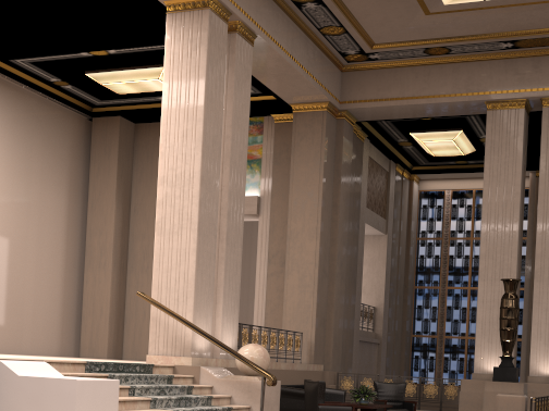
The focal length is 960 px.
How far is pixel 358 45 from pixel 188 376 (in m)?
8.37

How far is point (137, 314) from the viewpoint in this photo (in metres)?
21.3

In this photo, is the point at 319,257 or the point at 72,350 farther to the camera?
the point at 72,350

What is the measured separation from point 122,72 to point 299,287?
213 inches

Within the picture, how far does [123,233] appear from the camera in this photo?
21.5 metres

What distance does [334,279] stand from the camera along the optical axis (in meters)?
19.9

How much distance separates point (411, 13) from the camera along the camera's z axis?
58.1ft

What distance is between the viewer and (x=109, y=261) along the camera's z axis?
68.9 ft

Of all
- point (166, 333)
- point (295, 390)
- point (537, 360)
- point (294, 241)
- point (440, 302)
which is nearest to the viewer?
point (166, 333)

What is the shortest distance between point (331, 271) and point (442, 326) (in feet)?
24.3

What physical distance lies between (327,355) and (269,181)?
3946 mm

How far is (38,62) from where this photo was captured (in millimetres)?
18405

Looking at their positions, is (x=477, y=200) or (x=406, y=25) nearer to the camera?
(x=406, y=25)

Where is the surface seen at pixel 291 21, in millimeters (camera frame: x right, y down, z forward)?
(271, -3184, 17555)

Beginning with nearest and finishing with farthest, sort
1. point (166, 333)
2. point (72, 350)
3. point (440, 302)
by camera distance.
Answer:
1. point (166, 333)
2. point (72, 350)
3. point (440, 302)

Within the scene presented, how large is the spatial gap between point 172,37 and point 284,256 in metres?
6.92

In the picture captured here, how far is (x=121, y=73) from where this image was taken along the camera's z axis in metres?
18.6

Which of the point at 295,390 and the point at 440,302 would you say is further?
the point at 440,302

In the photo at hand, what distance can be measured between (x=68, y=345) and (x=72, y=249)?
6.99 feet

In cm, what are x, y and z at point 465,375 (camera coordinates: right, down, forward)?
(513, 457, 2584)

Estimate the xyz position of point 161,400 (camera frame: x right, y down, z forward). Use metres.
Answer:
(-1.35, 2.34, 11.35)

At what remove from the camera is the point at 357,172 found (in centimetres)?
2196

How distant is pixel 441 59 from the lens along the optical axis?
19.7m
